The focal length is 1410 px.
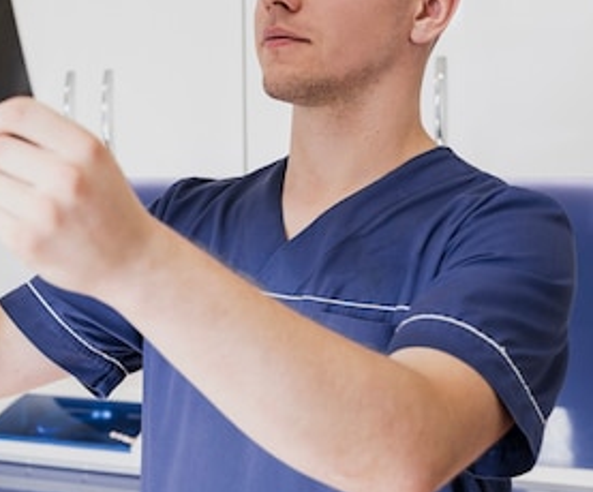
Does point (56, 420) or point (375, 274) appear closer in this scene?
point (375, 274)

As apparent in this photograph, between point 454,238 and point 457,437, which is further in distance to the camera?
point 454,238

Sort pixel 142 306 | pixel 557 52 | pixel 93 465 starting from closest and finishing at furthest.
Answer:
pixel 142 306 < pixel 557 52 < pixel 93 465

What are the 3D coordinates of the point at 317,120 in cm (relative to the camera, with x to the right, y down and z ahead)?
(2, -12, 137)

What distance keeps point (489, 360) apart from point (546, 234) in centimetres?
18

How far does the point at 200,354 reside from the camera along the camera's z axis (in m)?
0.86

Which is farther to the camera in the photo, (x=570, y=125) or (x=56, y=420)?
(x=56, y=420)

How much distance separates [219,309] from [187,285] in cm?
3

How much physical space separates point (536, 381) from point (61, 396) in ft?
5.63

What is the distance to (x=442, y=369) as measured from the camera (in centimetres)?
107

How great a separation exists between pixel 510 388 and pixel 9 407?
5.83 ft

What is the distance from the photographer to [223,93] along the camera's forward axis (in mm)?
2289

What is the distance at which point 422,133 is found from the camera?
56.1 inches

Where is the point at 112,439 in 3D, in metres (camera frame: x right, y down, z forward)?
(-0.33, 0.35, 2.53)

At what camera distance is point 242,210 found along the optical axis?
4.71ft

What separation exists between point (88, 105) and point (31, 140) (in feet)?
5.16

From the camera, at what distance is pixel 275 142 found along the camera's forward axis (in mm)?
2269

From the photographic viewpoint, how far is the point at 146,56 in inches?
91.3

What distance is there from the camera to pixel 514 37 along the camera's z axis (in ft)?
6.93

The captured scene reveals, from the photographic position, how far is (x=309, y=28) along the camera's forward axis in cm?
134

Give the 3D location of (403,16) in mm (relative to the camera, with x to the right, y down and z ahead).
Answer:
(104, -224, 1382)

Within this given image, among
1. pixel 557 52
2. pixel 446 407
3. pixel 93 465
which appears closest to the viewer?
pixel 446 407

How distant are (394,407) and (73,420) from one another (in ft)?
5.86
